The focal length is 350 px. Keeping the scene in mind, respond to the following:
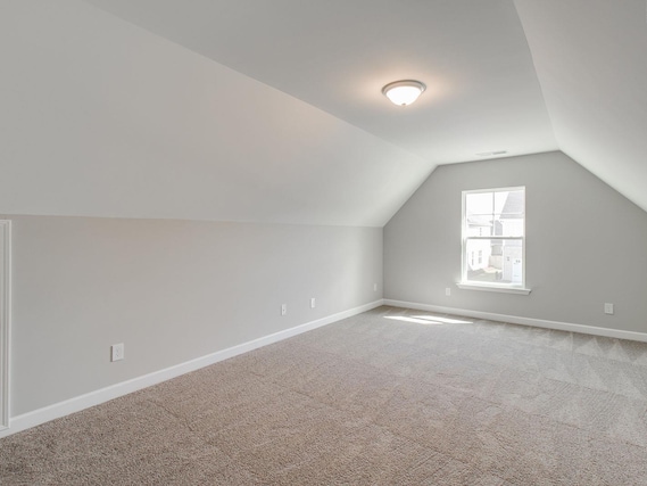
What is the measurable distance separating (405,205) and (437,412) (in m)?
4.02

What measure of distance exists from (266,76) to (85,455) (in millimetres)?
2688

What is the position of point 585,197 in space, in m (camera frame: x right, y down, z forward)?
(3.42, -0.60, 4.60)

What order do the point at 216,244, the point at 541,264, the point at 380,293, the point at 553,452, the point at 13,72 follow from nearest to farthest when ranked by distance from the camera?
the point at 13,72 → the point at 553,452 → the point at 216,244 → the point at 541,264 → the point at 380,293

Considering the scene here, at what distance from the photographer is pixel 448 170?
223 inches

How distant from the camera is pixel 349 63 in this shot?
92.8 inches

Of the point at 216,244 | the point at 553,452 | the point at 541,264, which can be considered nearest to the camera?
the point at 553,452

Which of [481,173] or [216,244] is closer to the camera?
[216,244]

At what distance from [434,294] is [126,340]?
14.9 feet

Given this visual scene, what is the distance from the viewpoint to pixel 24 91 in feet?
6.14

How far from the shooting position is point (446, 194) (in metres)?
5.70

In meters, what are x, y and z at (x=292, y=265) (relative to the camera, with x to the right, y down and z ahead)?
(-0.39, 0.29, 4.55)

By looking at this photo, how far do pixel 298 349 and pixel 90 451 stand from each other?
7.11 feet

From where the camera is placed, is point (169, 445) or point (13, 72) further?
point (169, 445)

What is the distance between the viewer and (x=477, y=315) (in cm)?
548

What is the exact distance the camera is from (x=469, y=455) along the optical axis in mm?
2130

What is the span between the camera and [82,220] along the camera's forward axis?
2.69 metres

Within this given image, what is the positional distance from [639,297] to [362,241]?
12.0 feet

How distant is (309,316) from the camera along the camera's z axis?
15.9 ft

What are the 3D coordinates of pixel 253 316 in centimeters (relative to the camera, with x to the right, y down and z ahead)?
(-80, 84, 404)

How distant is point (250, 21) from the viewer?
1890 mm

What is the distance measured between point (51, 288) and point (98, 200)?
70 cm

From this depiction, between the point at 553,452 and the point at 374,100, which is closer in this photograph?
the point at 553,452
